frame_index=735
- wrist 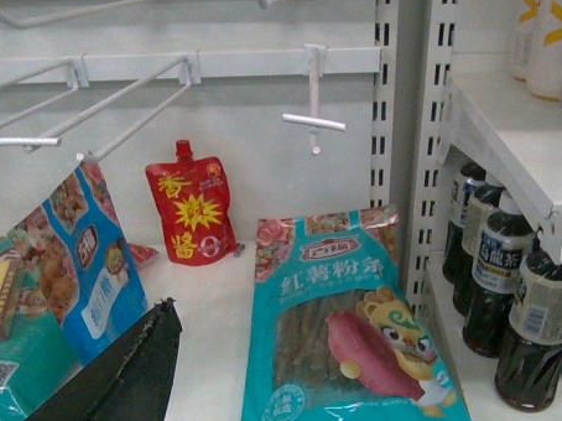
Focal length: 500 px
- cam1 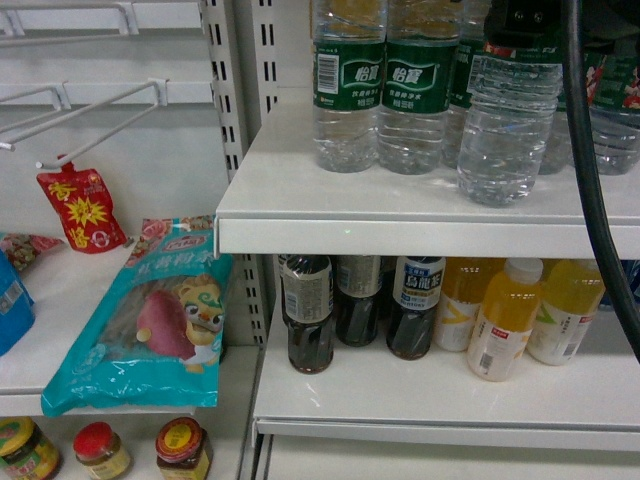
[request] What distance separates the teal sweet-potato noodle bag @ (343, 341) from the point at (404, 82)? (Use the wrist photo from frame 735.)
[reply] 35.6 cm.
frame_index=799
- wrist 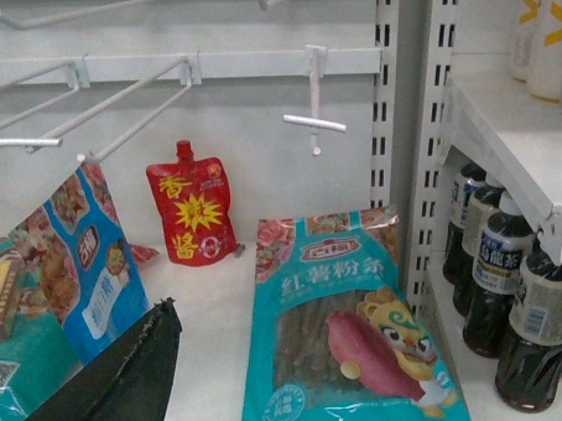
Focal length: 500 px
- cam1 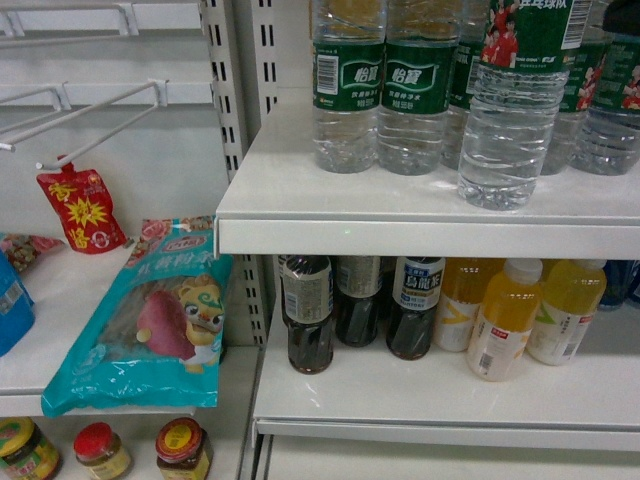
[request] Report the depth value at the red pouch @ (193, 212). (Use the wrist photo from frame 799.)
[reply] 67.0 cm.
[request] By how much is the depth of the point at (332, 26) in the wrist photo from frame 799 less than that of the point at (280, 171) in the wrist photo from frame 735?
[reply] 9.8 cm.
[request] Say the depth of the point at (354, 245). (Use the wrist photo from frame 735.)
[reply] 63.3 cm.
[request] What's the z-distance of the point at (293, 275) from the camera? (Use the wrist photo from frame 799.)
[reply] 61.4 cm.
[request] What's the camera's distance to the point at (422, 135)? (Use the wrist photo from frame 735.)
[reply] 66.3 cm.
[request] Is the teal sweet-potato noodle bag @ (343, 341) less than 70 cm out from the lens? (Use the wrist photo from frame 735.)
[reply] Yep.
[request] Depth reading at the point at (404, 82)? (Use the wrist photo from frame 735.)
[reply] 64.9 cm.
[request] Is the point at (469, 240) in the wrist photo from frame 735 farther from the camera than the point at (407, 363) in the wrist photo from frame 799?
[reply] Yep.
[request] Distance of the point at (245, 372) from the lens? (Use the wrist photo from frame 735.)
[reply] 52.5 cm.
